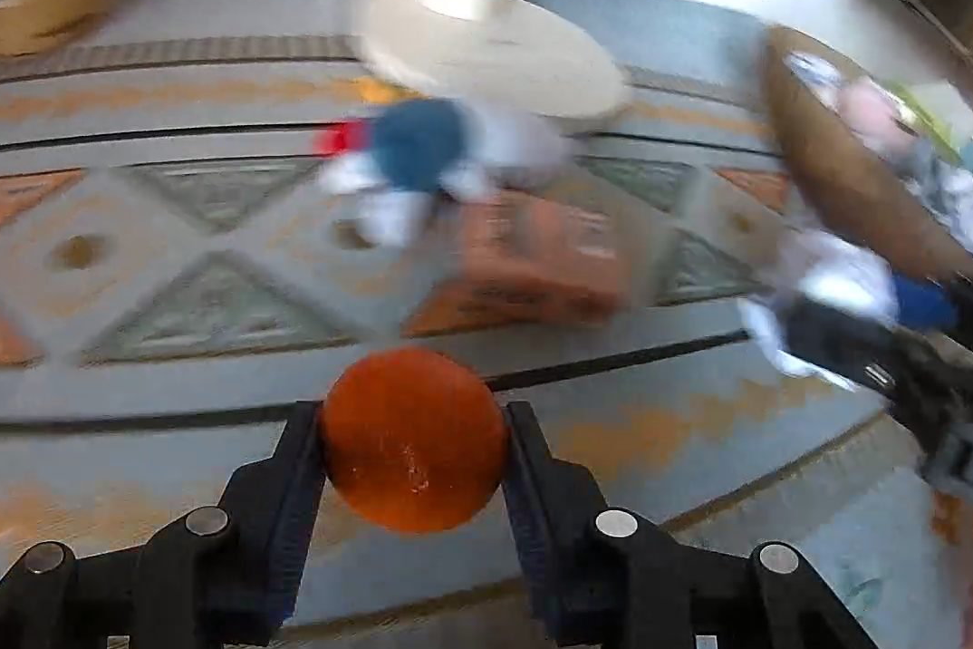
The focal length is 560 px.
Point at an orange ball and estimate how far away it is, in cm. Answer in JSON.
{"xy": [412, 440], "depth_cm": 9.8}
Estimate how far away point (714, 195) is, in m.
0.266
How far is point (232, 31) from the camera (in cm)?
27.4
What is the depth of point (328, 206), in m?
0.201
